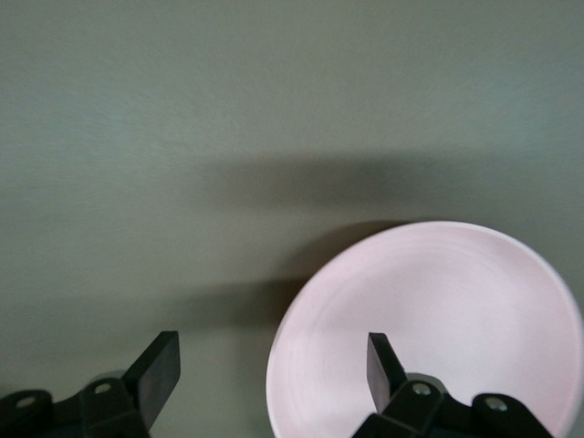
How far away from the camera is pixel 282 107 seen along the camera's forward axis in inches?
7.97

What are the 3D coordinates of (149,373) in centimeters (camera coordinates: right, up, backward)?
(-5.1, -5.2, -12.2)

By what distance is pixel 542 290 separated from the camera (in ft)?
0.733

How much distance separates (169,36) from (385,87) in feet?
0.407

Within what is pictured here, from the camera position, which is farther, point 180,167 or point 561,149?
point 561,149

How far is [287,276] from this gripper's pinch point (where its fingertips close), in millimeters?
64

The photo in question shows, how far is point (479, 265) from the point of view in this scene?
0.224 m

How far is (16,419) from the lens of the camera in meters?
0.093

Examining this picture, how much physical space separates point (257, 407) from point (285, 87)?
0.670ft

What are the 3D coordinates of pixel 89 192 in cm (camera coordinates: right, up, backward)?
(-11.6, 1.8, -19.9)

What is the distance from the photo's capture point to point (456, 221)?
227mm

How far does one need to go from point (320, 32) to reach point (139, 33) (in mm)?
99

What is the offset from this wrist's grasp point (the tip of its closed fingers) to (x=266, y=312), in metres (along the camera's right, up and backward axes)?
(-0.007, 0.005, -0.060)

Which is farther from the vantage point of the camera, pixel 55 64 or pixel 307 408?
pixel 307 408

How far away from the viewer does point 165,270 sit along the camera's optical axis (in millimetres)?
212

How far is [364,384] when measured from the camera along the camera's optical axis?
0.234 metres

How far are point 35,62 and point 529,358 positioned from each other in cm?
34.9

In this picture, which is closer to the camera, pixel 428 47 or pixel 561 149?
pixel 428 47

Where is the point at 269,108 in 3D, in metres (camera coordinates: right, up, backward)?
(-0.014, 0.066, -0.202)

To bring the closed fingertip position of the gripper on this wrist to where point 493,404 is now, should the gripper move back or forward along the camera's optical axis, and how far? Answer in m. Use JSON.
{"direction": "back", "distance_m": 0.067}

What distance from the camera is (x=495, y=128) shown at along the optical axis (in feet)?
0.715

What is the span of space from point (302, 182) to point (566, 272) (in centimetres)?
19.5

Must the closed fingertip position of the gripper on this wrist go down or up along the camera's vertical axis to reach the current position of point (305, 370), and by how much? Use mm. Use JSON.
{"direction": "down", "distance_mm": 31}

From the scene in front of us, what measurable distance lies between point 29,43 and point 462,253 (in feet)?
0.888

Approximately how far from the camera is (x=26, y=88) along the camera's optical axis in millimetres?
187
